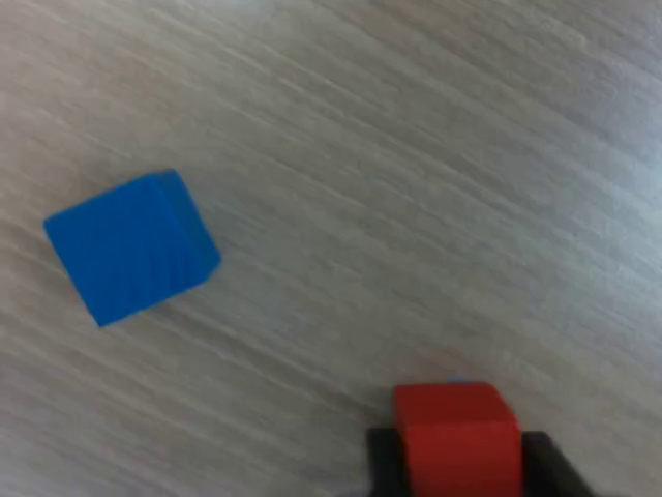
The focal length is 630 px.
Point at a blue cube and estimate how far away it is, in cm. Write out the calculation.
Pixel: (134, 245)
Edges: (71, 276), (197, 213)
Size in the image = √((197 - 71)² + (276 - 213)²) = 141 px
True size ≈ 3.1 cm
Depth = focal length · true size / size in the image = 630 · 3.1 / 141 = 13.9 cm
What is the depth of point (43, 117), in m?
0.152
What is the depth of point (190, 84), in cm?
15.1
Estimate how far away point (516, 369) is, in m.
0.164
